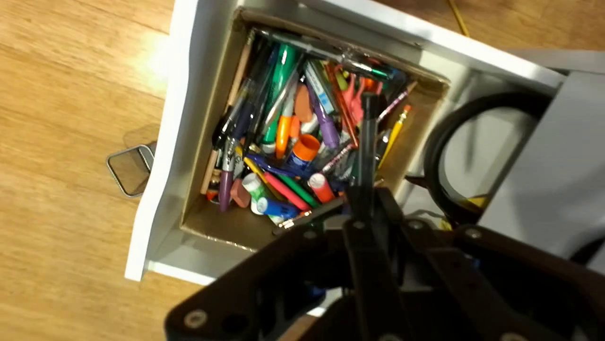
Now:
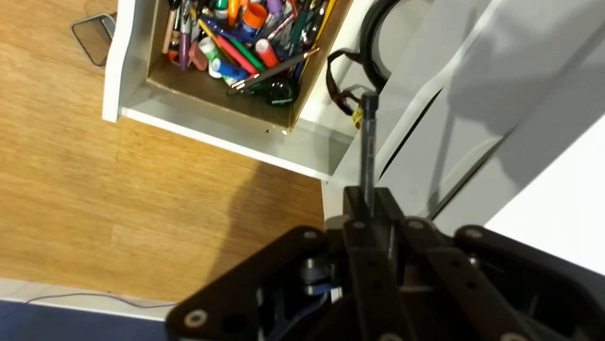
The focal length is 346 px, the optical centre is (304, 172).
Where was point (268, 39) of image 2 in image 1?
[323, 172]
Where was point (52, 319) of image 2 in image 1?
out of view
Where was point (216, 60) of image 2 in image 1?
[262, 200]
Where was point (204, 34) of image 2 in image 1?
[248, 170]
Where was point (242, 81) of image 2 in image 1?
[291, 220]
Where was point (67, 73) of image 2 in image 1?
[99, 201]
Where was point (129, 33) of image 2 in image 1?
[166, 177]
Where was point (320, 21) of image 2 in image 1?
[383, 149]
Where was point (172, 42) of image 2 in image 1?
[212, 181]
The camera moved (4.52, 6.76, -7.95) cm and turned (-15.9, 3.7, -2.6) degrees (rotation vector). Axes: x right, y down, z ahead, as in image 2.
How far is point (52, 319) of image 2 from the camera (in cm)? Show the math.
Same point in image 1: out of view, so can't triangulate
Estimated depth ≈ 135.2 cm
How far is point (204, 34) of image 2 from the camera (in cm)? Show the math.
Same point in image 1: (248, 170)
Lens distortion: small
Without the rotation = (248, 170) rotated by (15.9, -3.7, 2.6) degrees = (224, 67)
Shift in y = 67 - 34 = 33 px
Pixels from centre = 67 - 172 = -105 px
Depth = (focal length * move down - pixels from centre * move ahead) / shift = (346 * 6.76 - (-105) * (-7.95)) / 33 = (2338.96 - 834.75) / 33 = 1504.21 / 33 = 45.6 cm
